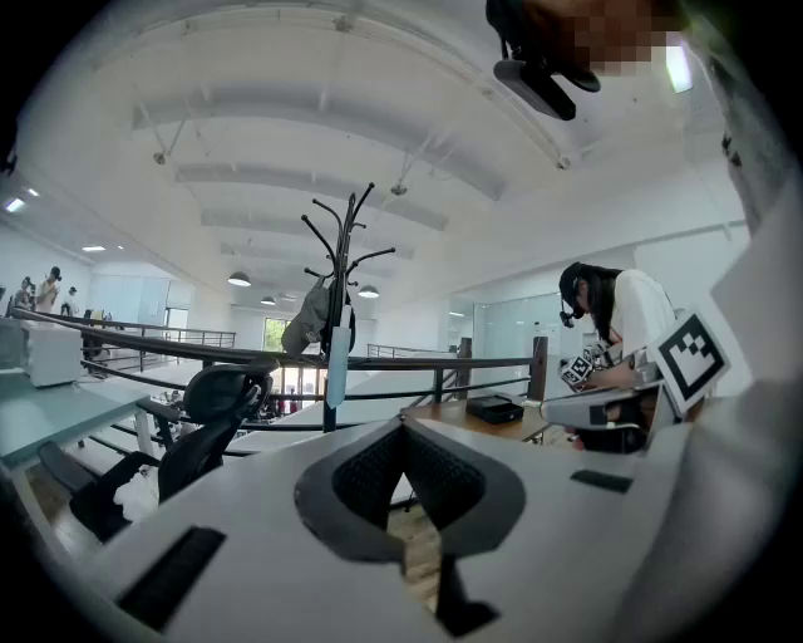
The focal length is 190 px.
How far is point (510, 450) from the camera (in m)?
0.062
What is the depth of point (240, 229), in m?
3.329
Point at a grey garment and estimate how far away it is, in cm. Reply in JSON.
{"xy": [305, 329], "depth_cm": 61.7}
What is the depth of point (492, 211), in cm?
286.6
